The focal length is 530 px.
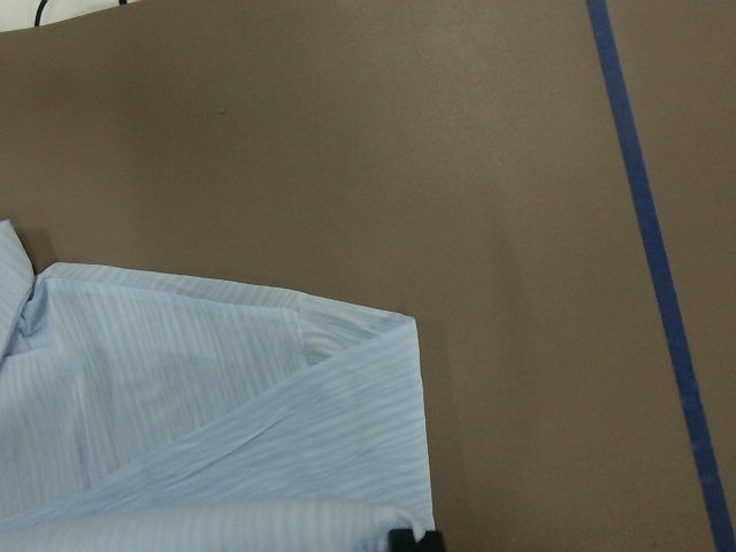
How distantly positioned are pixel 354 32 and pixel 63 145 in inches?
7.15

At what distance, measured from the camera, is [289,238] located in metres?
0.294

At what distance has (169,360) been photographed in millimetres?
292

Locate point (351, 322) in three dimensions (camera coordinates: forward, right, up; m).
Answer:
(0.286, -0.010, -0.026)

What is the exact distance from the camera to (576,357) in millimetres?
275

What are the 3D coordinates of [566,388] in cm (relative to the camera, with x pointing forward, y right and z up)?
(27.4, 10.1, -5.9)

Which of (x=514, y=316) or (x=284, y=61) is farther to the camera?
(x=284, y=61)

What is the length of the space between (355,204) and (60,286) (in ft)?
0.564

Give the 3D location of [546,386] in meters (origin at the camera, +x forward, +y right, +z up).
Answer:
(0.275, 0.092, -0.058)

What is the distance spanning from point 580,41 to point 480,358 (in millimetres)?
181

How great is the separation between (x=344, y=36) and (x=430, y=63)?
52 millimetres

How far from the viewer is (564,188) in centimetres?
28.4

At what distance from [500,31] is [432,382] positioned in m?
0.196

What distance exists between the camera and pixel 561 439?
0.891ft

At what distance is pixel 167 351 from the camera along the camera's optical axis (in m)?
0.293

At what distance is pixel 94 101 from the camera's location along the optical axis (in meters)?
0.312

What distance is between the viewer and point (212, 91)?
306 millimetres

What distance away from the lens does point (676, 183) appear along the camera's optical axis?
0.279 metres

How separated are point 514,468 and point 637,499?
0.062 m

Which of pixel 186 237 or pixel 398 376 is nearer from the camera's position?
pixel 398 376
